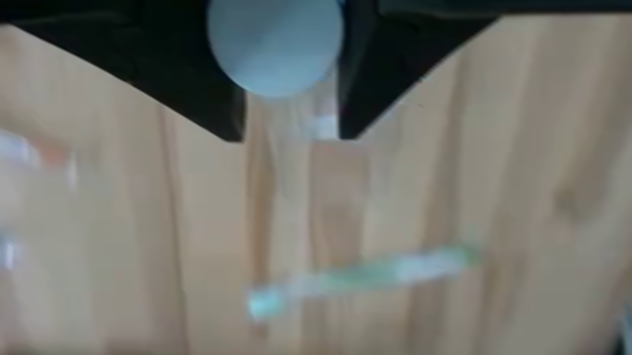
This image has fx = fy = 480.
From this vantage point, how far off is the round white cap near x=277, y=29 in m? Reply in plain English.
That's 0.078 metres.
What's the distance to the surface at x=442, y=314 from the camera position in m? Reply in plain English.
About 0.393 metres from the camera.
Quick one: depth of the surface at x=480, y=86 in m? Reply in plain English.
I'd say 0.302 metres.
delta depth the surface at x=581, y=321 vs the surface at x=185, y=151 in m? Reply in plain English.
by 0.064 metres
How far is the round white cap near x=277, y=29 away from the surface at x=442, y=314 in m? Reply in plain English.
~0.361 metres
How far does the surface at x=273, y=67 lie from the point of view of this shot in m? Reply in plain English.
I'd estimate 0.081 metres.
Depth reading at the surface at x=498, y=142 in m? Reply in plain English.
0.319 metres.
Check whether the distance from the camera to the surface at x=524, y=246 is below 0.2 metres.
no
